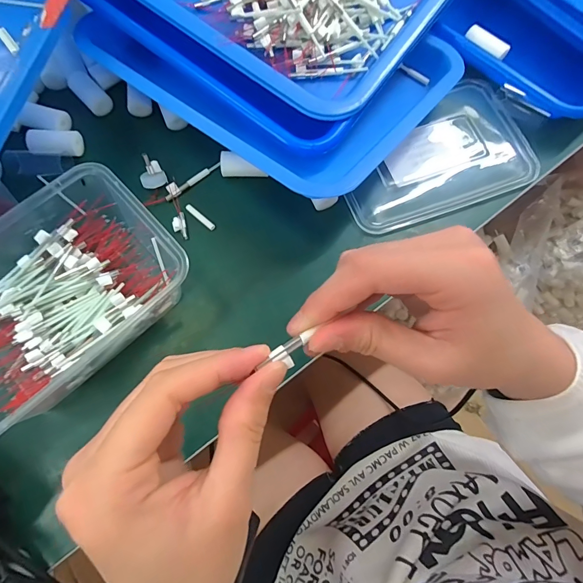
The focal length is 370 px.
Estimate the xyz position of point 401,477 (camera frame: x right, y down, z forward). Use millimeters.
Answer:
(125, 211, 421)

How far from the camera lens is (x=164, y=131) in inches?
13.28

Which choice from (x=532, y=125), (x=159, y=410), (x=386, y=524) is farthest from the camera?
(x=386, y=524)

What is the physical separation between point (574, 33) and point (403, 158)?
207mm

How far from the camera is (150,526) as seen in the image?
12.1 cm

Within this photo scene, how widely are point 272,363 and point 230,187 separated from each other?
0.691ft

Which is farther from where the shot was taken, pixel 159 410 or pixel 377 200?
pixel 377 200

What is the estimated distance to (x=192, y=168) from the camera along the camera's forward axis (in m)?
0.324

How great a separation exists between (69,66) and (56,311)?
0.233 meters

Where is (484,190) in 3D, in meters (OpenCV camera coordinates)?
(0.169, -0.088, 0.323)

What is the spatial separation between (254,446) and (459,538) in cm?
28.9

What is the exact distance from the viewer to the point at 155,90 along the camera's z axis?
287 mm

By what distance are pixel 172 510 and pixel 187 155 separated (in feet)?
0.941

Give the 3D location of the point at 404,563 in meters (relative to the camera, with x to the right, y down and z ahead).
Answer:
(0.094, 0.228, 0.310)

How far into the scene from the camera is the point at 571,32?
1.130 feet

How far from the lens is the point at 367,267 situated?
14.4 cm

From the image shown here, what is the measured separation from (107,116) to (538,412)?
1.320ft

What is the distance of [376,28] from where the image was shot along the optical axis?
0.300 meters

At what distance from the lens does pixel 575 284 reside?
0.836 meters

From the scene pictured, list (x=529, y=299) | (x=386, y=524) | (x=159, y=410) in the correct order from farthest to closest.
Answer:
1. (x=529, y=299)
2. (x=386, y=524)
3. (x=159, y=410)

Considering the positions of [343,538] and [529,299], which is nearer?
[343,538]

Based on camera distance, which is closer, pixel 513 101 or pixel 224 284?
pixel 224 284

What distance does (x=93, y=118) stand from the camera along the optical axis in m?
0.337
